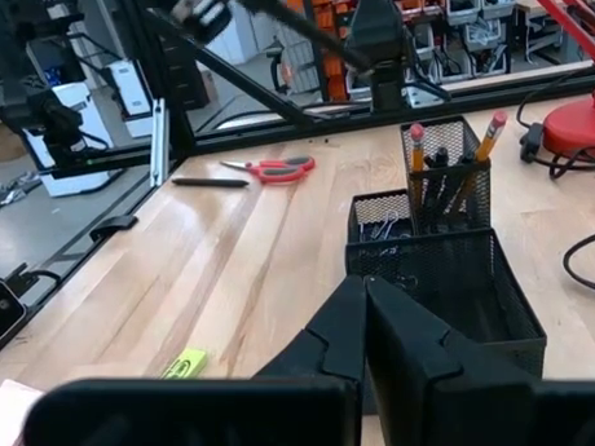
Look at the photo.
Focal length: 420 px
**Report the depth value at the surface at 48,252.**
2507 millimetres

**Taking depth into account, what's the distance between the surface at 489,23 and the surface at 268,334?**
2131 millimetres

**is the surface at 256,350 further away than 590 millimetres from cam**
no

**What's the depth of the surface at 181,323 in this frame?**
361 millimetres

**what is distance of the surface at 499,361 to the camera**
60 millimetres

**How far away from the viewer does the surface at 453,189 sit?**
281 millimetres

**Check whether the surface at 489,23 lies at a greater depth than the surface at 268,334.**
yes

